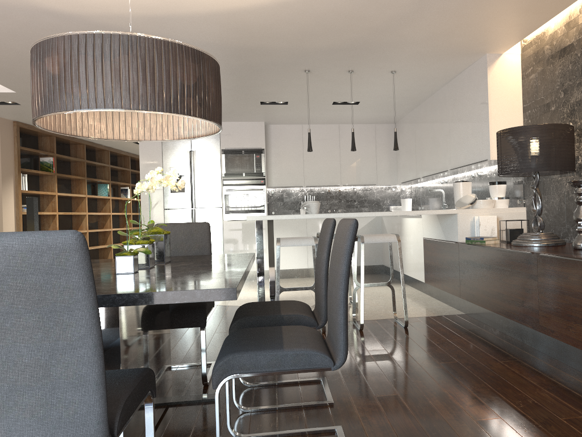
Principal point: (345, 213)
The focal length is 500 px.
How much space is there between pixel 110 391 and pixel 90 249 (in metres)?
9.28

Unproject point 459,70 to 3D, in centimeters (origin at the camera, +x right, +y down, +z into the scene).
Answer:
(123, -154, 541)

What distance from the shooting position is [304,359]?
6.10 ft

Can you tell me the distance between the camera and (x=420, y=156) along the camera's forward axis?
7.09 meters

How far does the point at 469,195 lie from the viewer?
16.5 ft

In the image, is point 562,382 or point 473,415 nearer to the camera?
point 473,415

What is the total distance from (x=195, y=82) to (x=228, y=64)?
2.97 meters

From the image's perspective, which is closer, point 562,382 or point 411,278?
point 562,382

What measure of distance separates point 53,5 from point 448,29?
298cm

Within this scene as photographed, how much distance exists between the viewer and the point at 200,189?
776cm

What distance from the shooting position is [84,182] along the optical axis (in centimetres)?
910

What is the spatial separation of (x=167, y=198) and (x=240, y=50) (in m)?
3.84

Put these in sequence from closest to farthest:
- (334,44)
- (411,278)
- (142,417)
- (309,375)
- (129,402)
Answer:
(129,402) < (142,417) < (309,375) < (334,44) < (411,278)

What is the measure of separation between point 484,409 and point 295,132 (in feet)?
21.0

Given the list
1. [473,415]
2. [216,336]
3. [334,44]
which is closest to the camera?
[473,415]

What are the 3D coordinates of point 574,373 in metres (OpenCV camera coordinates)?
(1.35, 0.95, 2.96)

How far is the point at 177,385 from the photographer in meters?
2.97

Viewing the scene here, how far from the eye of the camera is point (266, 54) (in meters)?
4.68

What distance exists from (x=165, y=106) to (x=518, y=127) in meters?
2.77

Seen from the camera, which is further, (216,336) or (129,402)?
(216,336)

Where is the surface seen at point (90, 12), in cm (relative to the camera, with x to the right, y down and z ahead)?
(-184, -145, 361)

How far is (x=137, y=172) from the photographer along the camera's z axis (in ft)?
37.1

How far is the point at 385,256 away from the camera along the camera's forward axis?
7954 mm
